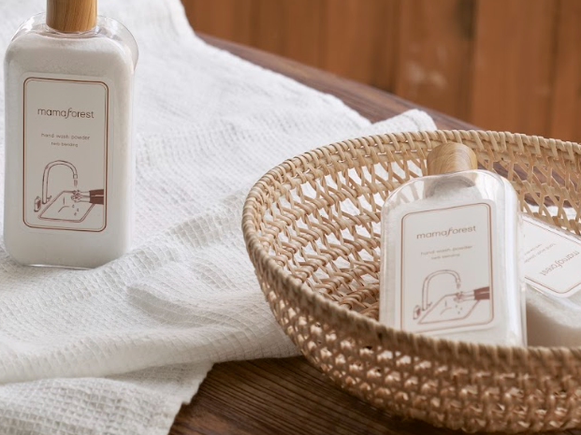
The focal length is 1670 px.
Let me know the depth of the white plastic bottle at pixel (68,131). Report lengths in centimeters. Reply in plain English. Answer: 92.5 centimeters.
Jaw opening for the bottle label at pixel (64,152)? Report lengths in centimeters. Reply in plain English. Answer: Around 4.7 centimeters, I'd say.
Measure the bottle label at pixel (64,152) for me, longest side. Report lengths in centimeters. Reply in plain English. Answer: I'd guess 8.5 centimeters.
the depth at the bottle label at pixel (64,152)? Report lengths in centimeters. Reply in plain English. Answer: It's about 92.8 centimeters away.
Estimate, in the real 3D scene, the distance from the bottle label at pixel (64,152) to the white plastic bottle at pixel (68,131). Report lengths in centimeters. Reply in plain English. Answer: Roughly 1.3 centimeters in a straight line.
